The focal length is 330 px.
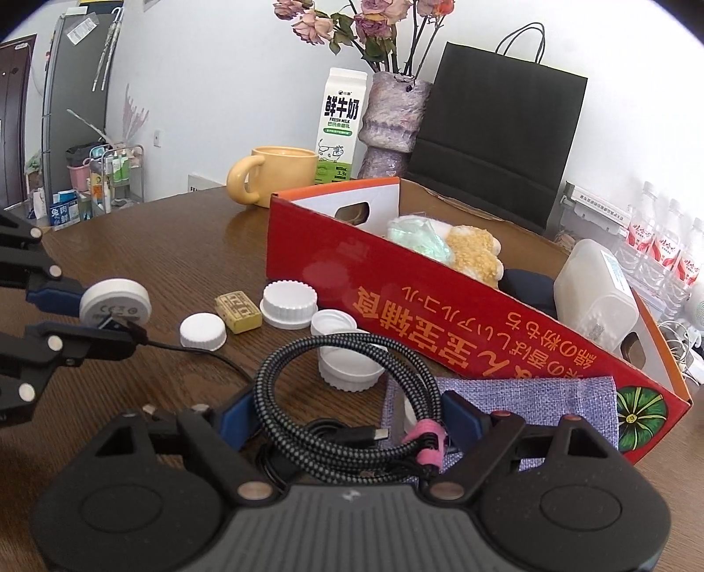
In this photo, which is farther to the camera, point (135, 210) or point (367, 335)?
point (135, 210)

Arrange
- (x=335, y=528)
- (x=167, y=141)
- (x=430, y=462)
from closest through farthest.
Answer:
(x=335, y=528) < (x=430, y=462) < (x=167, y=141)

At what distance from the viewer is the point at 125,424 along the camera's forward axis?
2.91 inches

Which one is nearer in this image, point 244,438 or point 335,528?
point 335,528

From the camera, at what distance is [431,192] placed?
1.234 ft

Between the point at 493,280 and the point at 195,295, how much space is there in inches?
9.57

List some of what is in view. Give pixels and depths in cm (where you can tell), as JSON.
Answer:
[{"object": "box", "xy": [396, 308], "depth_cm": 20.4}, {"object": "puck", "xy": [115, 302], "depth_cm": 12.3}, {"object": "small yellow block", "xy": [237, 311], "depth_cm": 20.1}, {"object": "coiled braided cable", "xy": [347, 383]}, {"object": "purple cloth pouch", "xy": [528, 396], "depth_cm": 16.2}]

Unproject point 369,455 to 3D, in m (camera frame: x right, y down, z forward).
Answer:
(0.006, 0.050, 0.113)

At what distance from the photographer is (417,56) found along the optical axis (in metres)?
0.491

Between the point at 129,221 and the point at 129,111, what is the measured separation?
6.015 feet

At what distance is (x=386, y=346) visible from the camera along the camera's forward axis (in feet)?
0.535

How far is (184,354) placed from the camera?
0.178 meters

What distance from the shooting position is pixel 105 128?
160.8 cm

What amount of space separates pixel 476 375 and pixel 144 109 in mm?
1930

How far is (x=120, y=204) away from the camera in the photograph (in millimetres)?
1410

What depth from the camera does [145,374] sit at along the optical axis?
0.517ft

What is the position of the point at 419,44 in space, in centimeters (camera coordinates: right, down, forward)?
(13.6, -55.8, 48.3)

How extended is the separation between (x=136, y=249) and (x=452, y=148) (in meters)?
0.481
